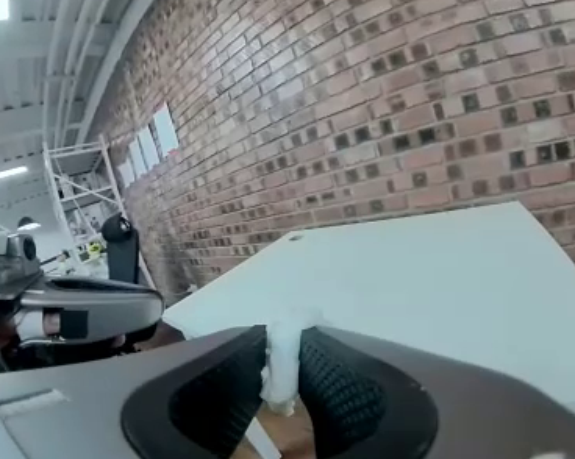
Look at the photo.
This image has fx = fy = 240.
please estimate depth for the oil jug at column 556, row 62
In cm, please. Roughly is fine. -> no oil jug visible
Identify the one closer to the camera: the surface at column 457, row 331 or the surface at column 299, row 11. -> surface at column 457, row 331
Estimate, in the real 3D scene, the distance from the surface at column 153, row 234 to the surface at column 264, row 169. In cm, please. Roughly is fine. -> 141
